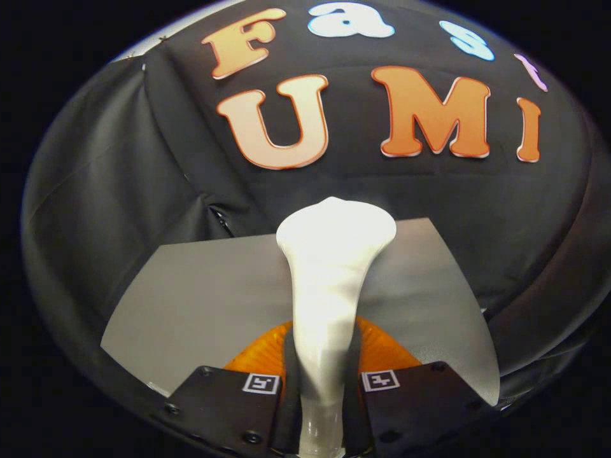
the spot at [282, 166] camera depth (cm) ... 64.6
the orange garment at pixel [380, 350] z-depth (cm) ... 8.7
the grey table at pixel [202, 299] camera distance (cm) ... 22.9
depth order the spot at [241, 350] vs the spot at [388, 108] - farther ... spot at [388, 108]
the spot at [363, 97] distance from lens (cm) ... 43.2
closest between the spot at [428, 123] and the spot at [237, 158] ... spot at [428, 123]
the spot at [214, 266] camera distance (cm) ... 28.1
